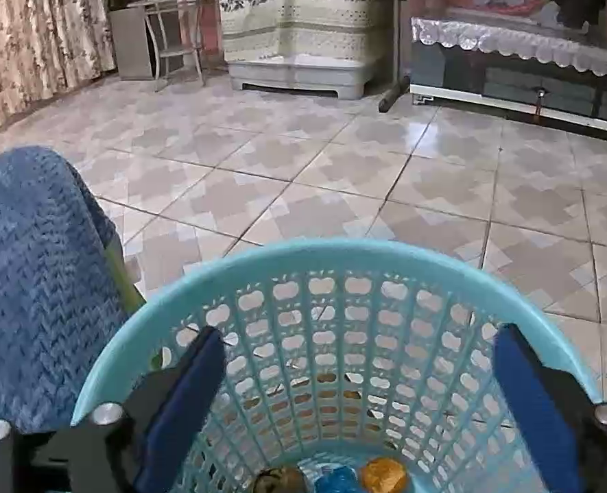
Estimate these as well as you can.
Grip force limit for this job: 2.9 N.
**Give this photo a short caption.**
Gripper over a basket in a tiled room

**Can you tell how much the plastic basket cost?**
No, the photo can't show its price.

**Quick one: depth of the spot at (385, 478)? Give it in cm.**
roughly 32.8 centimetres

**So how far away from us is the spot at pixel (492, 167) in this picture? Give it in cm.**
roughly 130.2 centimetres

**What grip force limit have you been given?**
2.9 N

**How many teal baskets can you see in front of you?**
There is one teal basket.

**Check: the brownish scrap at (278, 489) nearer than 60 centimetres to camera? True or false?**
true

